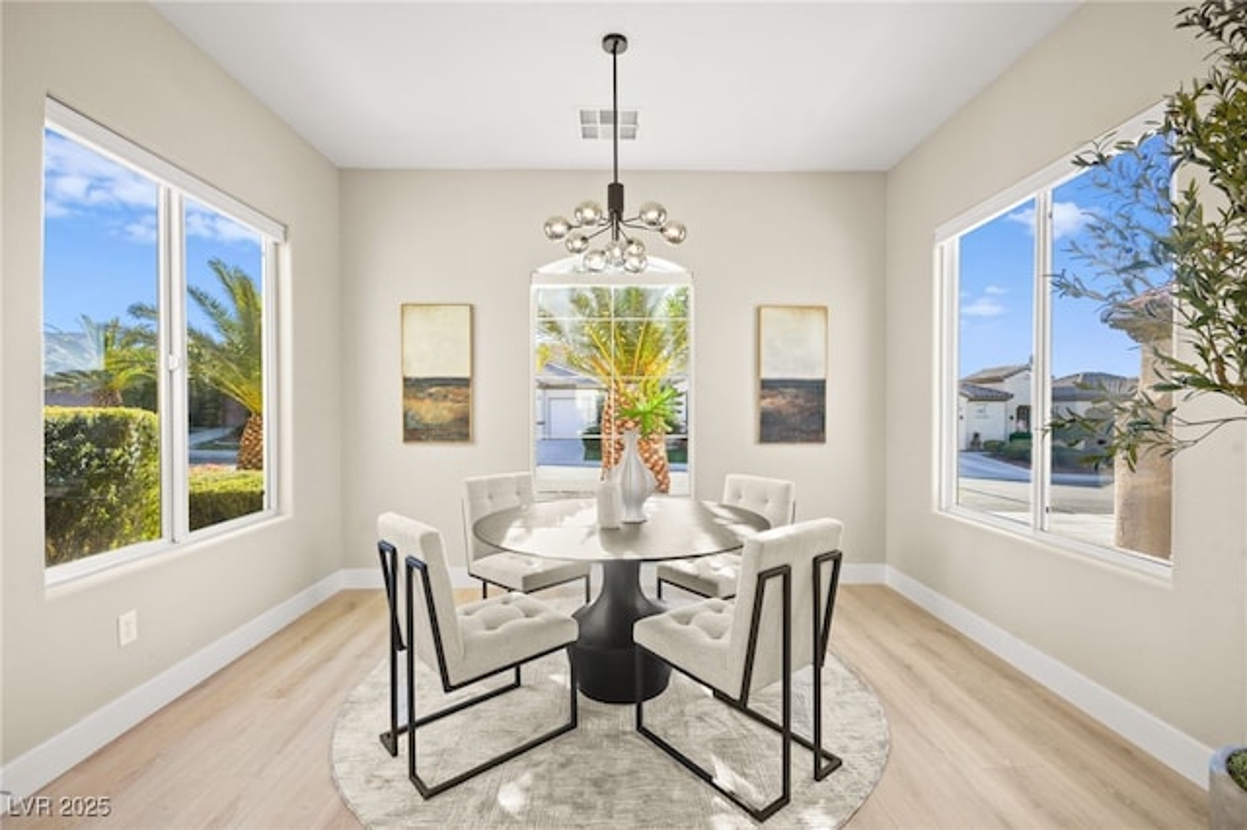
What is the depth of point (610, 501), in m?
2.56
